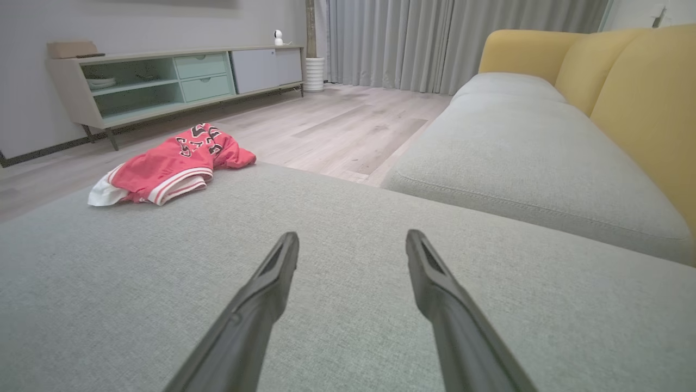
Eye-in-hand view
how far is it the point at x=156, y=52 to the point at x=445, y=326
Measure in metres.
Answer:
Estimated: 2.296 m.
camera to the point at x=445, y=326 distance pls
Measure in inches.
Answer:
2.8 in or so.
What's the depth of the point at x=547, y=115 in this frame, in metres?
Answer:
About 0.887 m from the camera.
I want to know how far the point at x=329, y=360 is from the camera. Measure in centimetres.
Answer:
Around 18.9 cm.
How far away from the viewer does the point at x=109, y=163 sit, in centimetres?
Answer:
Roughly 145.9 cm.
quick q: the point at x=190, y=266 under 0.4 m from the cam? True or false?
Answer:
true
